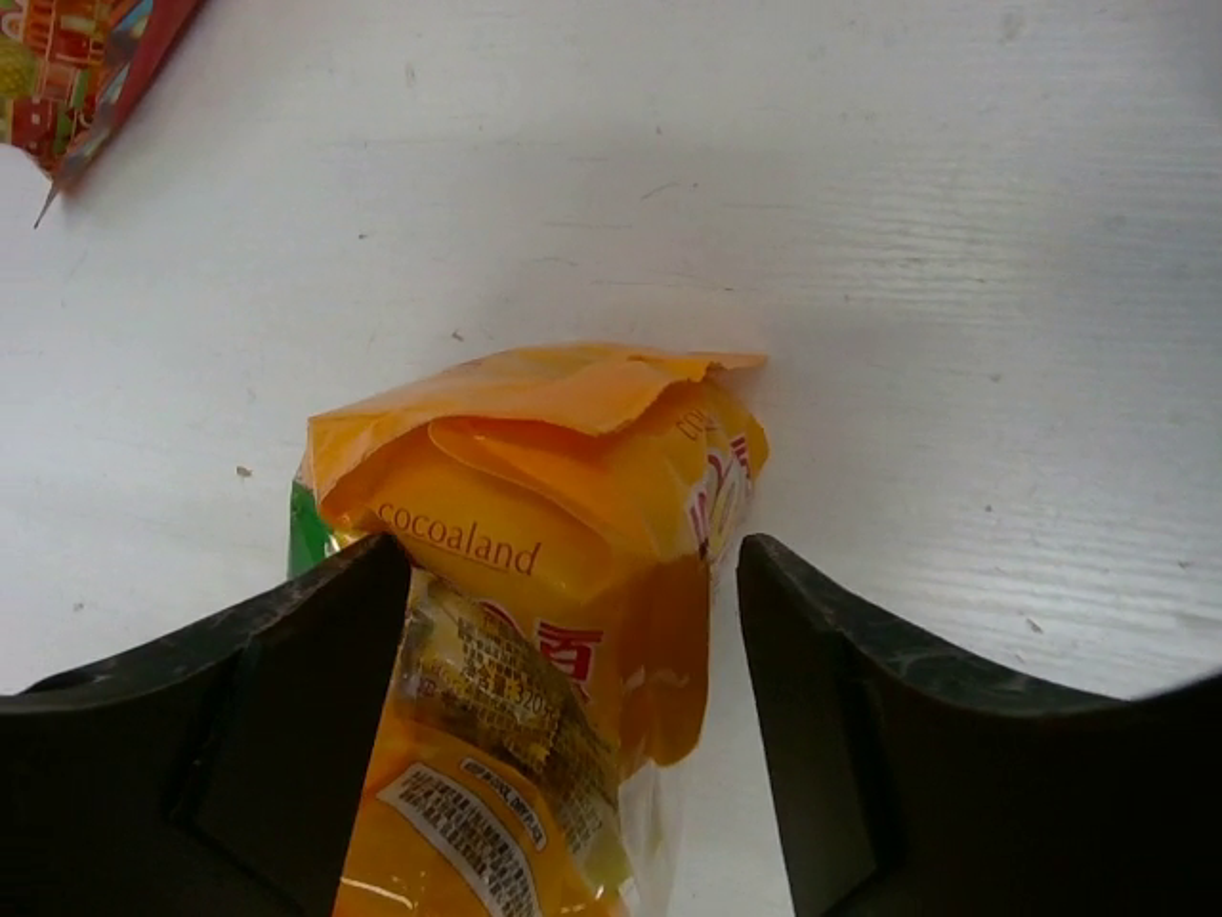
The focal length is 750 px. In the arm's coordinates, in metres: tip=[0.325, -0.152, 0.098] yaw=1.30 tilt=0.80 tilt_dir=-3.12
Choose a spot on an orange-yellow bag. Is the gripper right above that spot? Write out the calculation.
Orange-yellow bag: at (569, 482)
Going straight down, the gripper lands at: (569, 550)
Error right in the picture ≈ 0.006 m
Error up in the picture ≈ 0.016 m
Picture right, in the arm's axes = (cos(yaw), sin(yaw)) = (cos(1.30), sin(1.30)) = (0.267, 0.964)
Picture up, in the arm's axes = (-sin(yaw), cos(yaw)) = (-0.964, 0.267)
Move = error right * picture right + error up * picture up = 0.006 * (0.267, 0.964) + 0.016 * (-0.964, 0.267) = (-0.014, 0.010) m
New position = tip + move = (0.325, -0.152) + (-0.014, 0.010) = (0.311, -0.142) m
Length of the move = sqrt((-0.014)^2 + 0.010^2) = 0.017 m
Lined up (within 0.02 m)? 0.017 < 0.02, so yes
